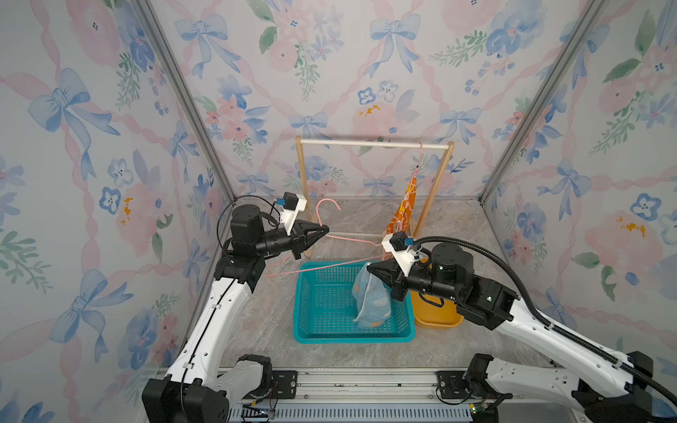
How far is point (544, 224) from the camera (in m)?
0.899
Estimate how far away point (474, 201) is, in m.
1.226
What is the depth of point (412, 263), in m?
0.590
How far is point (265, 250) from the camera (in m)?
0.593
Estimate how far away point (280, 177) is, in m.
1.176
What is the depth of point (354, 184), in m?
1.219
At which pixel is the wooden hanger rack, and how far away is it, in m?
(302, 155), 0.780 m
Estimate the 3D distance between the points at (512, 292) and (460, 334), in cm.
44.0
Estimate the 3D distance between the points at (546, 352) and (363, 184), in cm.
90.7
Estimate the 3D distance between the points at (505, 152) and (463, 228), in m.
0.346
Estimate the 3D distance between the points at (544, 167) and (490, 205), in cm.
33.9
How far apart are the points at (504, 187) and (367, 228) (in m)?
0.609
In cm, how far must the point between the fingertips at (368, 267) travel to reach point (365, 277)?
3.8
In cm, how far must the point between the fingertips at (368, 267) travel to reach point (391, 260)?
6.6
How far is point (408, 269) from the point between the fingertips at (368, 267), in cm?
10.6
